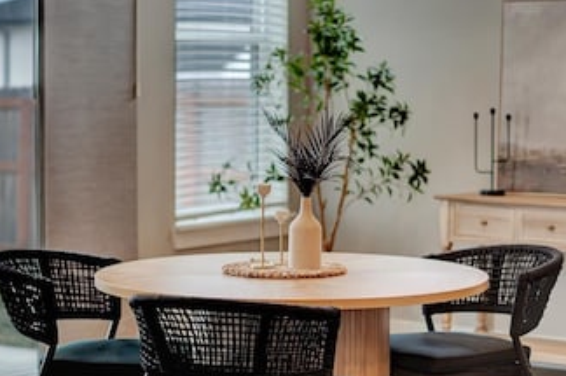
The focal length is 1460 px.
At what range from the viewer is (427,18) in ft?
23.1

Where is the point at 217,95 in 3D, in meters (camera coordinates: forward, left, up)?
(6.90, 0.31, 0.44)

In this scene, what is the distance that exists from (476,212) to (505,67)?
74cm

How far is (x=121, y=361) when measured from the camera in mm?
4170

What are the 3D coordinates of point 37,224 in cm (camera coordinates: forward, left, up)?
(590, 99, -15)

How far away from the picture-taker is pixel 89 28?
19.6 feet

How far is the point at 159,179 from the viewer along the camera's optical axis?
21.3 feet

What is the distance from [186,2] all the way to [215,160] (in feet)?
2.49

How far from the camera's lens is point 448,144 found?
701 cm

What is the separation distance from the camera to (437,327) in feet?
23.4

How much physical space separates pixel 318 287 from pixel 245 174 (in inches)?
121

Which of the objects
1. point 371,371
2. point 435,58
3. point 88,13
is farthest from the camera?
point 435,58

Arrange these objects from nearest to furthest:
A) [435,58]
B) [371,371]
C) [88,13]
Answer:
[371,371], [88,13], [435,58]

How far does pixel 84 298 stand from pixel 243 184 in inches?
98.4

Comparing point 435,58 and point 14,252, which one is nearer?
point 14,252

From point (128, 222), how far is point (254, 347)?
8.68ft

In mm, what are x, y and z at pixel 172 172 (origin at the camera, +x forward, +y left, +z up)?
(6538, 498, 70)

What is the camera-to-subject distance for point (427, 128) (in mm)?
7067

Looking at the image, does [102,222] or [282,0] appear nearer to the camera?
[102,222]

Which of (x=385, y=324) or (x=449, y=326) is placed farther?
(x=449, y=326)

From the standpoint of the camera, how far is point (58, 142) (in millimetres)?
5862

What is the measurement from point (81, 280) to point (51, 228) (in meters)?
1.21

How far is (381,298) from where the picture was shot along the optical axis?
150 inches
